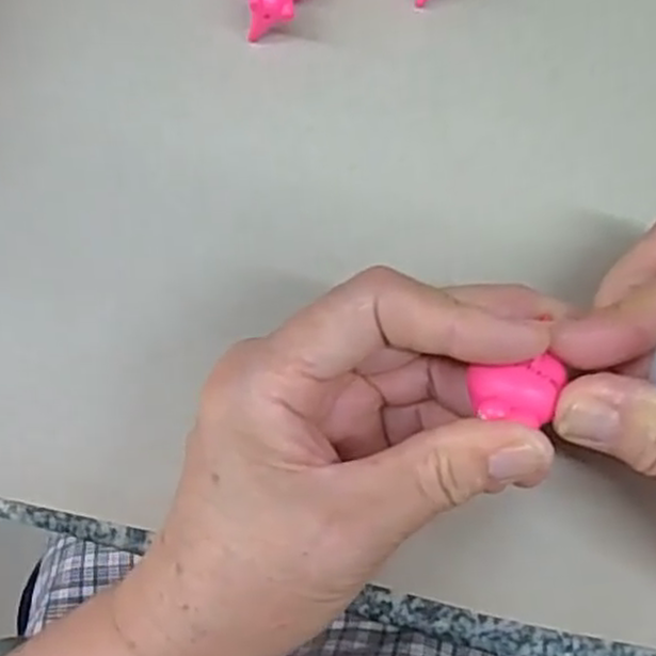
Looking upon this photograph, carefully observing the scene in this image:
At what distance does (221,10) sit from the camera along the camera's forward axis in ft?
0.858

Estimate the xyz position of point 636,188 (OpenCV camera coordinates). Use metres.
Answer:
(0.094, -0.042, 0.255)

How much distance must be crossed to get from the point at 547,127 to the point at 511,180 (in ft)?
0.064

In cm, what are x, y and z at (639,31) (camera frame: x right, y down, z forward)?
(9.5, -9.0, 26.0)

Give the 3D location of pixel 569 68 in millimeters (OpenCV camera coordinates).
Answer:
(73, -79, 258)

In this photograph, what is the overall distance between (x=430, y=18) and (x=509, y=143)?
47 mm

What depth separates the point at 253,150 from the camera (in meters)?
0.256

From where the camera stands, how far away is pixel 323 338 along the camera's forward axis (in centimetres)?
19.1

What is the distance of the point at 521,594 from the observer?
0.825ft

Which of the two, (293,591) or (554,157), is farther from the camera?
(554,157)

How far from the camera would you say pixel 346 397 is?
0.219m

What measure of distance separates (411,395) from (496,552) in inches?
2.53

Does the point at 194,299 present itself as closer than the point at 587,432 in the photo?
No

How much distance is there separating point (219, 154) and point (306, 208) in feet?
0.109

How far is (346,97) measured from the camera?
0.850 ft

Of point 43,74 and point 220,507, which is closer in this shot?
point 220,507

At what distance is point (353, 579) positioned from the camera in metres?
0.189

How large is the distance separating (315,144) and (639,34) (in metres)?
0.104

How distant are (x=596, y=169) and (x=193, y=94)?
0.129 meters

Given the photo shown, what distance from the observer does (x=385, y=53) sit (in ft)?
0.856

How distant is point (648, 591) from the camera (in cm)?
25.1
